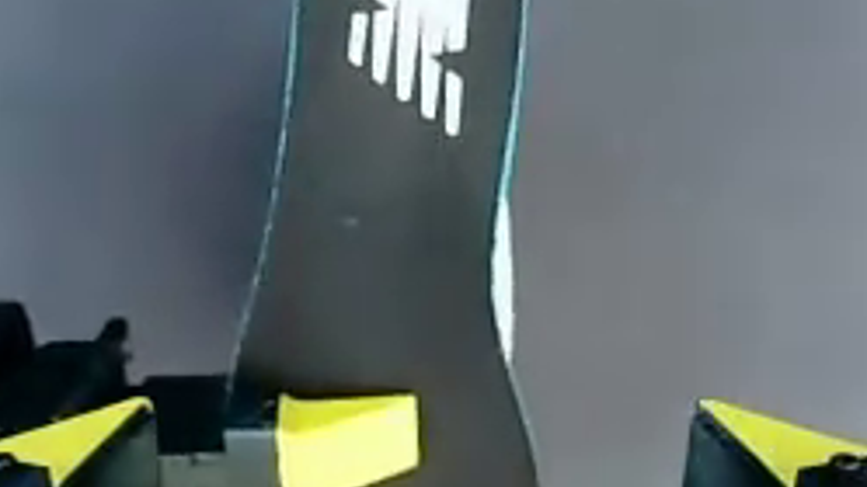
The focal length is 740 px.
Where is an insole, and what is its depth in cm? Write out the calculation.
Position in the image: (384, 290)
Opposite edges: (256, 263), (493, 257)
Size in the image = √((493 − 256)² + (263 − 257)²) = 237 px
Actual size ≈ 6.0 cm
Distance = focal length × actual size / size in the image = 740 × 6.0 / 237 = 18.7 cm
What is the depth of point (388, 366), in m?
0.184
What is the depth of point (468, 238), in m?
0.184
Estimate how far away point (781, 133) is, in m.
0.373
